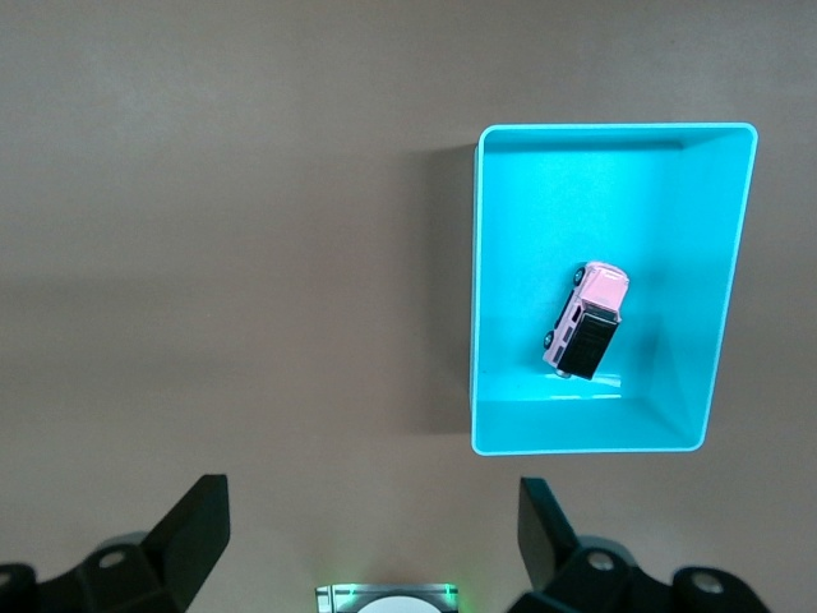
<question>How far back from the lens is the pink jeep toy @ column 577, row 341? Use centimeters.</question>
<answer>about 49.0cm</answer>
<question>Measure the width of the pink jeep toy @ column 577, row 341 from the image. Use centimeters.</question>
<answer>about 5.4cm</answer>
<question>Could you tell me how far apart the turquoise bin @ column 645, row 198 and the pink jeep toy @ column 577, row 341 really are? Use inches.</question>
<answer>about 6.6in</answer>
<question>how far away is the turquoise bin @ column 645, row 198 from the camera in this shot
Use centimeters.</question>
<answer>about 50.9cm</answer>
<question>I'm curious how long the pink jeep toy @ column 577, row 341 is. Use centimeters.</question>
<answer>about 12.4cm</answer>
